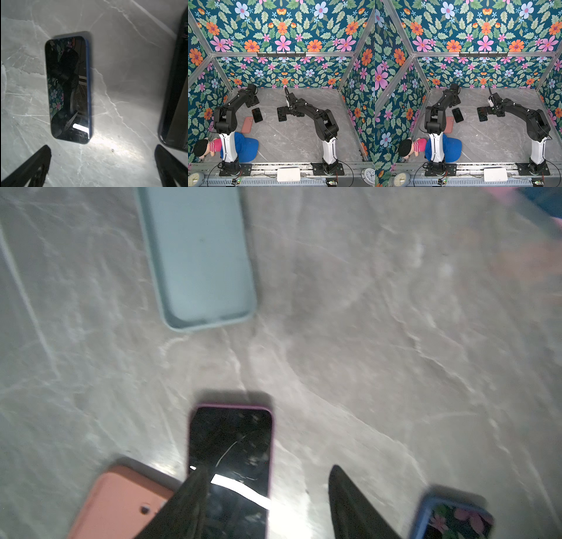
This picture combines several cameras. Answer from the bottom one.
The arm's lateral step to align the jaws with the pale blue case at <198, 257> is 5.5cm to the left.
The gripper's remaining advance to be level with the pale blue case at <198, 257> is 11.7cm.
